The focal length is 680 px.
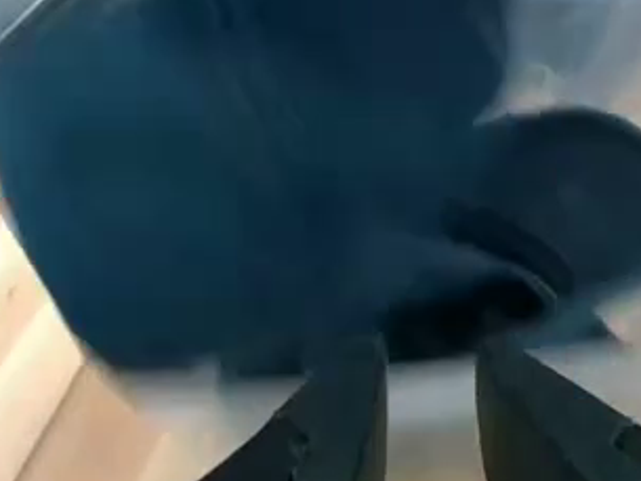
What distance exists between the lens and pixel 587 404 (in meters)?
0.08

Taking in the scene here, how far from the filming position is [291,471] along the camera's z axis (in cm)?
6.4

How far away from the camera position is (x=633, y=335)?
36.2 centimetres

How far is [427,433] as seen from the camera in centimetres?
32.7

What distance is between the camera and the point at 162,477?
0.31 metres

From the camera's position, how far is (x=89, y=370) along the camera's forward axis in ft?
1.12

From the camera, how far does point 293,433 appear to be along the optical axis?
0.07 m

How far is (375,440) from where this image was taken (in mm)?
77

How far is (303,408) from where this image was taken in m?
0.08
